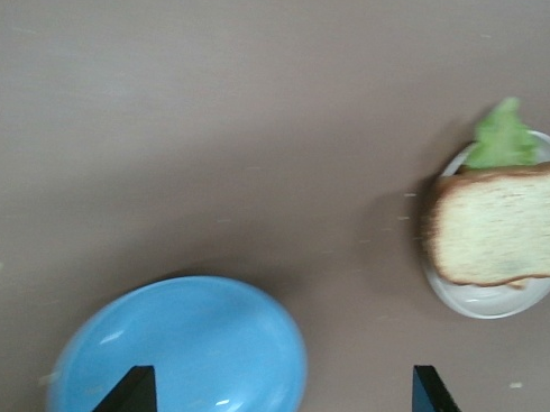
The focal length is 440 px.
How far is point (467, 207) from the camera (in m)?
0.412
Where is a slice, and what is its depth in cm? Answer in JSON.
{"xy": [501, 221], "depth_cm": 42.4}
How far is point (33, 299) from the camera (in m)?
0.334
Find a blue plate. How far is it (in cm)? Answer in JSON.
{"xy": [223, 346], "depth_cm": 38.8}
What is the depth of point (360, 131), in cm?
39.8
